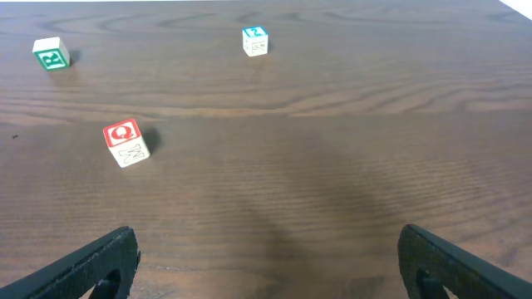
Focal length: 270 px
Planning a pinch grasp on the cube located at [126, 144]: how wide is it? 3.1 cm
How far does the cube located at [126, 144] lie from the point of view of this shot? 25.3 cm
